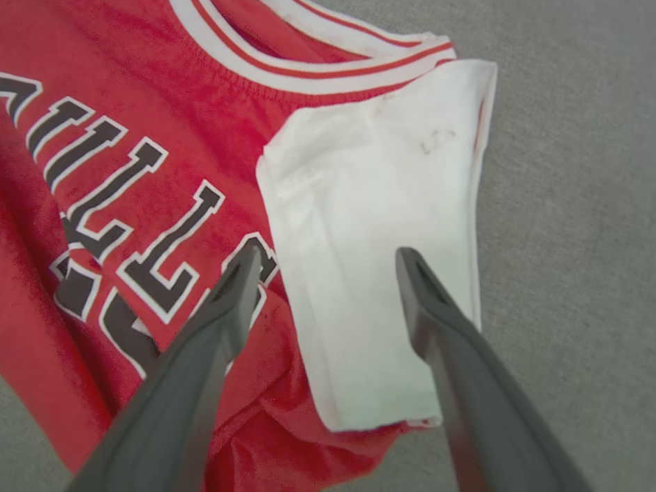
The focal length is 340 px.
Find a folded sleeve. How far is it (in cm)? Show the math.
Position in the image: (379, 234)
Edge pixels: (357, 430), (378, 96)
Span in the image = sqrt((378 - 357)**2 + (430 - 96)**2) = 335 px
Physical span ~ 13.6 cm
Distance = focal length * physical span / span in the image = 340 * 13.6 / 335 = 13.8 cm
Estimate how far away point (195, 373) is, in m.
0.070
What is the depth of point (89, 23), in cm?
15.6
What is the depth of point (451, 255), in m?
0.130
